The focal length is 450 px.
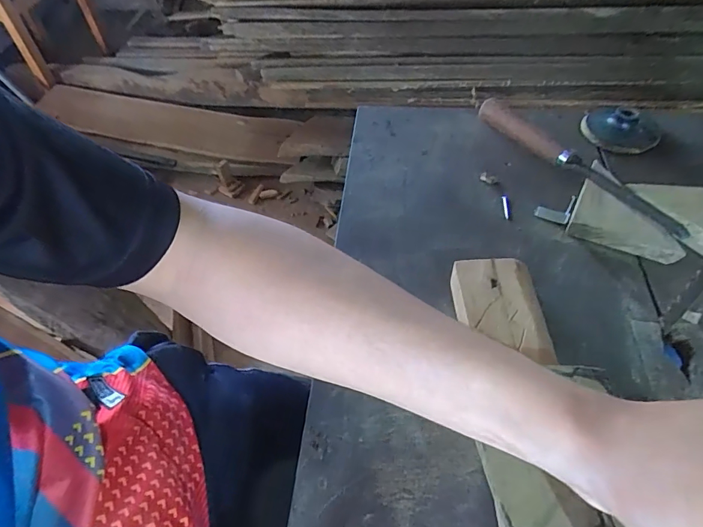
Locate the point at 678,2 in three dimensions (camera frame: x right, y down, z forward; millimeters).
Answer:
(785, -630, 1121)

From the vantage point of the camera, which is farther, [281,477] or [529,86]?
[529,86]

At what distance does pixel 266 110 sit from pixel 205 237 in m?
1.630

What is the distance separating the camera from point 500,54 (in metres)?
1.319

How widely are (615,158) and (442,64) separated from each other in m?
0.903

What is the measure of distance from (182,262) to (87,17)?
2269 mm

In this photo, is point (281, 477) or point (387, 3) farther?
point (387, 3)

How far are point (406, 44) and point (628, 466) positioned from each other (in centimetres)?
134.6

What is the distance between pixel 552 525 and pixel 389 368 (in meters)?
0.158

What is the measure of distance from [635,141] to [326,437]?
516 millimetres

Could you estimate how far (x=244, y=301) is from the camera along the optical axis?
0.850 ft

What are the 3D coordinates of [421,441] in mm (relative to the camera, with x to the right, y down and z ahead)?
(58, 148, 375)

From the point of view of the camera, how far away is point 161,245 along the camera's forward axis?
25.4cm

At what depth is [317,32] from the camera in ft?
4.431

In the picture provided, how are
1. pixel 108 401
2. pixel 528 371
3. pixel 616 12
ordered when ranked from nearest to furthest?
pixel 528 371 → pixel 108 401 → pixel 616 12

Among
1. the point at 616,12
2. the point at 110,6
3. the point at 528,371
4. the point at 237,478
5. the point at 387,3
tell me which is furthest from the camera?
the point at 110,6

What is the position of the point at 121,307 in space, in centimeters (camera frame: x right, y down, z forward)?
(-49.8, 9.4, 94.6)

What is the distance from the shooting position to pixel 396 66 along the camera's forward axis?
4.447ft

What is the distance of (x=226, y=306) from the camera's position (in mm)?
266

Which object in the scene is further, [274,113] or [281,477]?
[274,113]

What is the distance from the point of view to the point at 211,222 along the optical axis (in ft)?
0.889

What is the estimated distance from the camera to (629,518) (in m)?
0.173

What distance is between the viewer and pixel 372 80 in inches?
53.61
